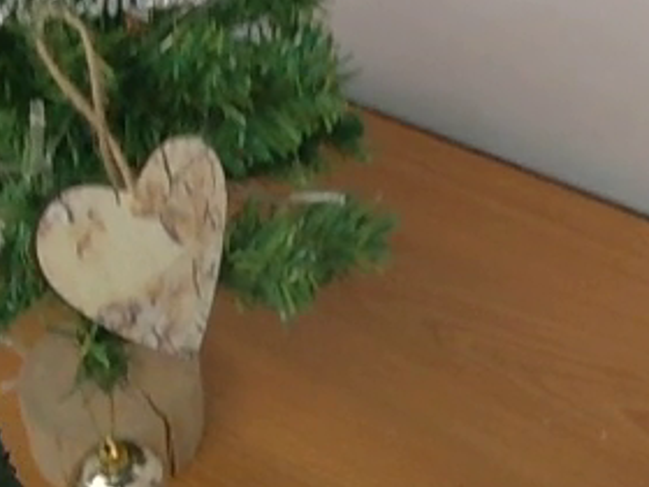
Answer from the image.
What's the range from the camera to the spot at (256, 332)?
A: 1184 millimeters B: 606 millimeters
B
Given the spot at (599, 439) and the spot at (3, 77), return the one farther from the camera.
A: the spot at (3, 77) B: the spot at (599, 439)
B
Depth check: which is nearer the camera, the spot at (158, 372) or the spot at (195, 337)?
A: the spot at (195, 337) B: the spot at (158, 372)
A
How far does the spot at (286, 154) lie from the point of view of this shot?
A: 741 millimeters B: 392 millimeters
B
Based on this photo, what's the distance between the spot at (205, 100) and the spot at (599, 439)?
A: 342 millimeters B: 227 millimeters
A
distance camera the spot at (205, 100)
A: 581 millimeters B: 192 millimeters C: 334 millimeters
C
